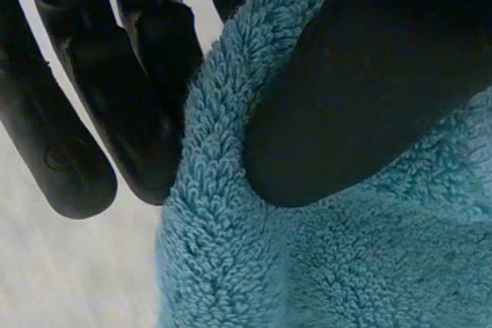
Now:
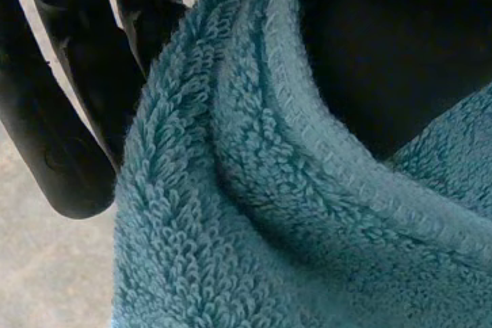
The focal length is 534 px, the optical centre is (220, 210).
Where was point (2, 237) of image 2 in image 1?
out of view
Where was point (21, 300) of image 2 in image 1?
out of view
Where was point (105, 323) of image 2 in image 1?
out of view
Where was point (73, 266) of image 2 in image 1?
out of view
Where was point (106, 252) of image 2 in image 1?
out of view
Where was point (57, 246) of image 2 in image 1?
out of view
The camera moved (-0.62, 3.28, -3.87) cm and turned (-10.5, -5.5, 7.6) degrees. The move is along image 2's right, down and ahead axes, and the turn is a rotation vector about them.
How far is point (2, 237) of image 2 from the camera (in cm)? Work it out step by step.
Match in image 1: out of view, so can't triangulate
Estimated depth ≈ 59.0 cm
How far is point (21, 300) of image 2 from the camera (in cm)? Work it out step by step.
Match in image 1: out of view, so can't triangulate
Estimated depth ≈ 60.4 cm
